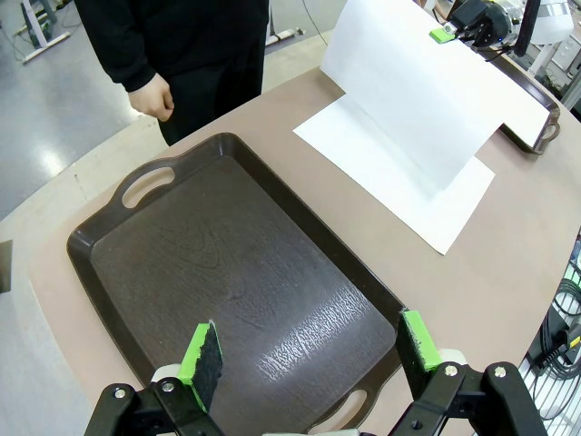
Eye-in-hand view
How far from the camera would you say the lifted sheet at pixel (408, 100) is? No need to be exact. 43 cm.
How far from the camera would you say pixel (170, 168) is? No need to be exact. 44 cm.
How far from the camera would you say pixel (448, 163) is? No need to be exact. 43 cm.
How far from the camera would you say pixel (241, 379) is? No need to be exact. 34 cm.
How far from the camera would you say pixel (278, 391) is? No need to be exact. 34 cm.
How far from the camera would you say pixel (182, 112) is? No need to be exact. 70 cm.
